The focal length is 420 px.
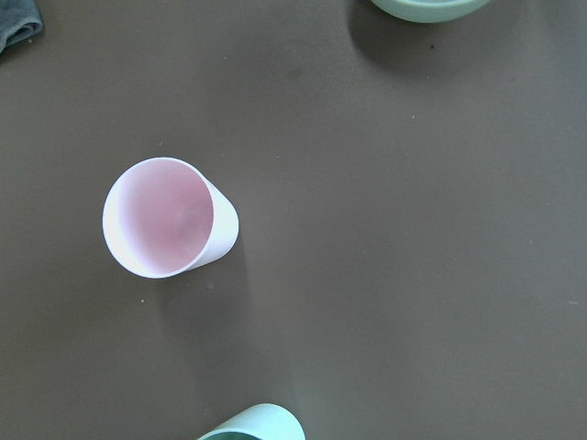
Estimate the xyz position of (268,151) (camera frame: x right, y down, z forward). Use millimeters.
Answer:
(-22, -55, 346)

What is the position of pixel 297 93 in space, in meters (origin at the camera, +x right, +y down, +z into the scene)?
(0.002, -0.103, 0.347)

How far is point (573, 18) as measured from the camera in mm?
316

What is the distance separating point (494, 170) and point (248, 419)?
0.247 meters

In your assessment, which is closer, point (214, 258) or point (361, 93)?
point (214, 258)

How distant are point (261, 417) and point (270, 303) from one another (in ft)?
0.270

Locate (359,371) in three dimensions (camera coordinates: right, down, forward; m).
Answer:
(0.049, 0.114, 0.315)

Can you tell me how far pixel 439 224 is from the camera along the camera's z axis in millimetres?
317

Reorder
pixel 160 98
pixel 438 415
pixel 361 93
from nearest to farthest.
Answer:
pixel 438 415, pixel 361 93, pixel 160 98

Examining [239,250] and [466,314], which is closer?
[466,314]

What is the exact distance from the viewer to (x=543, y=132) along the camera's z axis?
0.311 metres

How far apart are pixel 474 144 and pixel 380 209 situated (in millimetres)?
85

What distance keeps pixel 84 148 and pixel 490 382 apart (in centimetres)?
37.7

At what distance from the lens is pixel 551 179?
30.7 cm

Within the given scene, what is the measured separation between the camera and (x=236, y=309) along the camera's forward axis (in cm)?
33.6

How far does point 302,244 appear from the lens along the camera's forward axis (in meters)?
0.333

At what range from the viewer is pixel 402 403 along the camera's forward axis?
30.8cm

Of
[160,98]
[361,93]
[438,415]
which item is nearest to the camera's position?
[438,415]

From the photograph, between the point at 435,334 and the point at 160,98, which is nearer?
the point at 435,334

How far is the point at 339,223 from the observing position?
1.082 feet

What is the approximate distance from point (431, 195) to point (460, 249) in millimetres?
45

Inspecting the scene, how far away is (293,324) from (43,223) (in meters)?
0.238

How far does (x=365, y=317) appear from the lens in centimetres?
31.9
